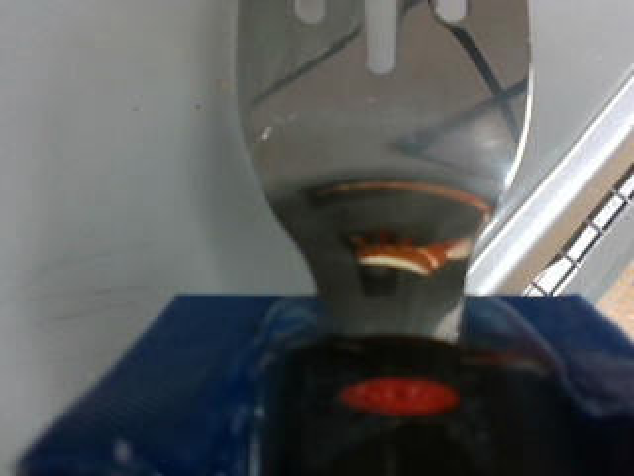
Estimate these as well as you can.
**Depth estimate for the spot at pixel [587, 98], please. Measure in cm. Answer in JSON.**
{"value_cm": 15.7}

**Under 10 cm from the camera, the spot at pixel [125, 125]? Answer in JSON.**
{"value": false}

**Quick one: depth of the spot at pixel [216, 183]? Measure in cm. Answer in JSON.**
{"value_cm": 16.3}

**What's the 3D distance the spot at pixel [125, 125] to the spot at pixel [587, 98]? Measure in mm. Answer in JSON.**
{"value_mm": 124}

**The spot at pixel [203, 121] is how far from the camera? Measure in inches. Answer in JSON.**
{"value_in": 6.6}

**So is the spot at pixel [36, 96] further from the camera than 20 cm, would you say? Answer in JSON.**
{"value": false}

